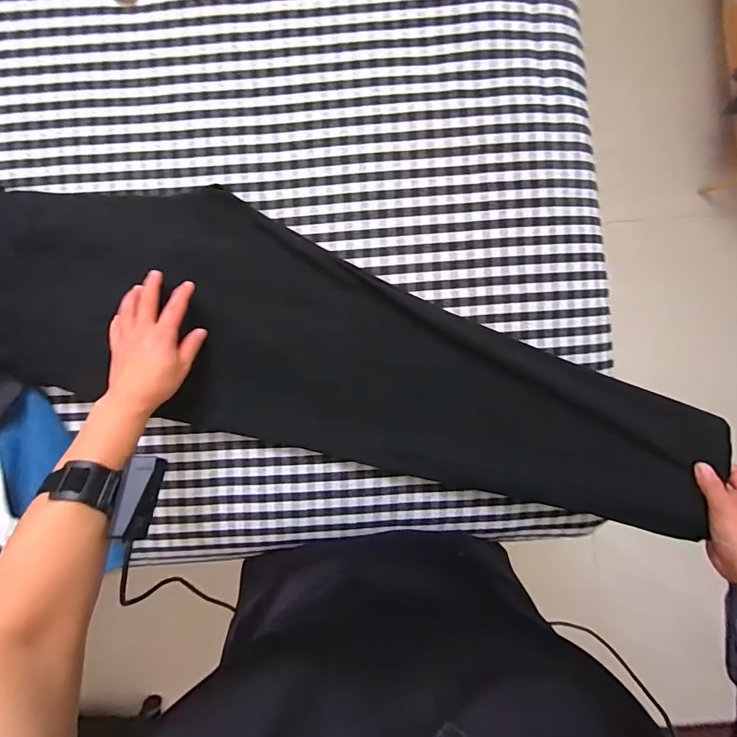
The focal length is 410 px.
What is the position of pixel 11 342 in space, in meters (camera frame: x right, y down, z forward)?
(-0.468, -0.036, 0.503)

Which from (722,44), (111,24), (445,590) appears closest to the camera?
(445,590)

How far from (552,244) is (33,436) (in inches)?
28.57

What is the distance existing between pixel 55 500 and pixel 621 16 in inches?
83.99

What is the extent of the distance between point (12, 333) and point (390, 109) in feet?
1.872

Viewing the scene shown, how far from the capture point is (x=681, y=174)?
4.705 ft

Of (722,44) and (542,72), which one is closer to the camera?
(542,72)

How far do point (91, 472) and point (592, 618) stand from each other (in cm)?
169.1

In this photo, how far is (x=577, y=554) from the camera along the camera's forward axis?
1.578 m

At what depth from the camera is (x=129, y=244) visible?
517 millimetres

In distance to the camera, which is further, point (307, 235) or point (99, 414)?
point (307, 235)

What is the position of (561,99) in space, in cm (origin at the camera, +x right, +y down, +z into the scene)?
(24.8, -35.1, 52.0)

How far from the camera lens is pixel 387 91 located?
491 mm

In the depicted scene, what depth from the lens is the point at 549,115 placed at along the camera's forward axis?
518mm

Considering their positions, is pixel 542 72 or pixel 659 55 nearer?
pixel 542 72

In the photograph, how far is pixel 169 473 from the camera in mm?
556

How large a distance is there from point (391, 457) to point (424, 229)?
1.017 feet

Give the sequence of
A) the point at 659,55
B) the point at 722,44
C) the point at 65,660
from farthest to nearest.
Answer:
the point at 659,55
the point at 722,44
the point at 65,660

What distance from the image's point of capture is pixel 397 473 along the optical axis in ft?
1.909

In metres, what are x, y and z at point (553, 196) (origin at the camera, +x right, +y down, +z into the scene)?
(0.237, -0.227, 0.535)

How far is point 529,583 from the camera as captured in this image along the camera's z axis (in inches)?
63.90

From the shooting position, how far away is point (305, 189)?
51.5 cm

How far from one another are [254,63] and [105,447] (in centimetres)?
49.8
